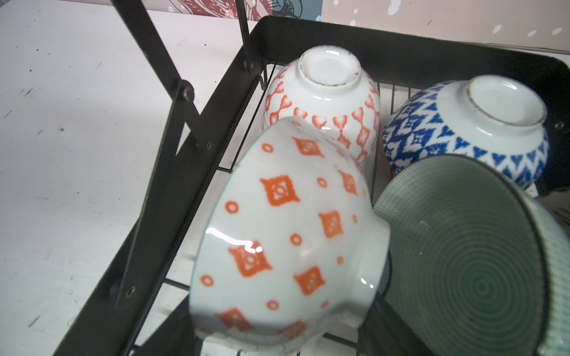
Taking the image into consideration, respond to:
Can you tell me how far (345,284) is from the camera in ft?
0.24

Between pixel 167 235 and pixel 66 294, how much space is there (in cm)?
11.3

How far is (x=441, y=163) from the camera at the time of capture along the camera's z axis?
0.11m

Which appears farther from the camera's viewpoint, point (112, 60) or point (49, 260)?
point (112, 60)

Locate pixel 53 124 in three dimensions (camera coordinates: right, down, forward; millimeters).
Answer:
(-280, -59, 243)

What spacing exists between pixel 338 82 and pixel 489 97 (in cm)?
10.4

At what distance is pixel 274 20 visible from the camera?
0.690 ft

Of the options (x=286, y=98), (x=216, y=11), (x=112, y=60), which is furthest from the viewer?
(x=216, y=11)

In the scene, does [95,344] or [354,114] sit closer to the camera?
[95,344]

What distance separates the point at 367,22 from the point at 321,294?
417 mm

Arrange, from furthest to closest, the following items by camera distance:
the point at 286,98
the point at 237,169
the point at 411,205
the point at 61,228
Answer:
the point at 61,228 > the point at 286,98 > the point at 411,205 > the point at 237,169

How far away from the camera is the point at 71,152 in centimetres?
22.4

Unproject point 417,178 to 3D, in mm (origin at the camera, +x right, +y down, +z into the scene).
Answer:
(87, 2, 129)

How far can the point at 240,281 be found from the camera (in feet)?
0.21

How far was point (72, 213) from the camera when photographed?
0.19 metres

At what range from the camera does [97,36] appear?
32.7 centimetres

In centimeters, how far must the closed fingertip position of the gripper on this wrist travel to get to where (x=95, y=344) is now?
10.0

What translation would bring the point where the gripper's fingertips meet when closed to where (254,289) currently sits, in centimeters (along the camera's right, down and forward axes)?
(-1.0, -1.7, -3.2)

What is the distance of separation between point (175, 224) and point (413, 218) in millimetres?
165

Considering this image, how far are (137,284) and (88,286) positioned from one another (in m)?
0.09

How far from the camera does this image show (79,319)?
9.3 cm

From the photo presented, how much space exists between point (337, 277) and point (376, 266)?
0.057 ft

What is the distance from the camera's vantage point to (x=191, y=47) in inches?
12.15

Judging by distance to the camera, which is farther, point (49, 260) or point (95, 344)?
point (49, 260)

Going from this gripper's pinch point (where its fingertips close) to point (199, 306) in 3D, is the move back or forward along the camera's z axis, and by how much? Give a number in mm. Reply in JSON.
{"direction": "back", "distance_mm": 29}

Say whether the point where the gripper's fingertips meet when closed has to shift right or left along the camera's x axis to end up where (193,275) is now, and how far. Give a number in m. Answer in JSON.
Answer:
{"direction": "left", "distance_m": 0.030}

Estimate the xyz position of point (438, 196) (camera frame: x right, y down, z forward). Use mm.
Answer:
(93, 11, 120)
